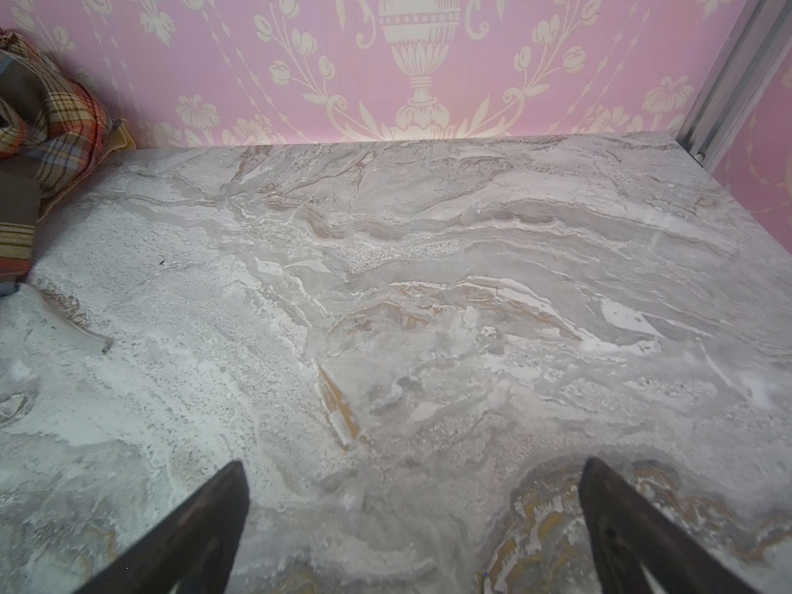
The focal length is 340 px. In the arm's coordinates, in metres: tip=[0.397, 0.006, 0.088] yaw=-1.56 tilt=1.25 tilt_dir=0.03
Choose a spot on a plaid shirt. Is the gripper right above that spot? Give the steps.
Plaid shirt: at (19, 127)
Where the gripper would land: (415, 539)
Gap right in the picture ≈ -0.327 m
Gap up in the picture ≈ 0.263 m
Picture right, in the arm's axes = (cos(yaw), sin(yaw)) = (cos(-1.56), sin(-1.56)) = (0.011, -1.000)
Picture up, in the arm's axes = (-sin(yaw), cos(yaw)) = (1.000, 0.011)
Move = gap right × picture right + gap up × picture up = -0.327 × (0.011, -1.000) + 0.263 × (1.000, 0.011) = (0.259, 0.330) m
Goal = tip + move = (0.397, 0.006) + (0.259, 0.330) = (0.656, 0.336) m
Length of the move = √(0.259² + 0.330²) = 0.420 m
Lined up (within 0.02 m)? 0.420 ≥ 0.02, so no
